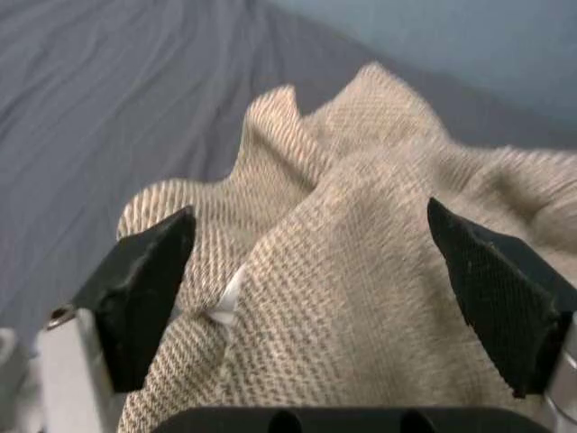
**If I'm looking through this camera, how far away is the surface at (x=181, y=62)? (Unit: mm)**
429 millimeters

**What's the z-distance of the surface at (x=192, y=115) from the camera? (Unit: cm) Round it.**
38 centimeters

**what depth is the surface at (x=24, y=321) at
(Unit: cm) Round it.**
25 centimeters

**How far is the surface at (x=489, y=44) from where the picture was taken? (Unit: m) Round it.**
0.40 meters

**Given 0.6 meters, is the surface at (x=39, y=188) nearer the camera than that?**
Yep

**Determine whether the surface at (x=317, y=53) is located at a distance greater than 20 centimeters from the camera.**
Yep

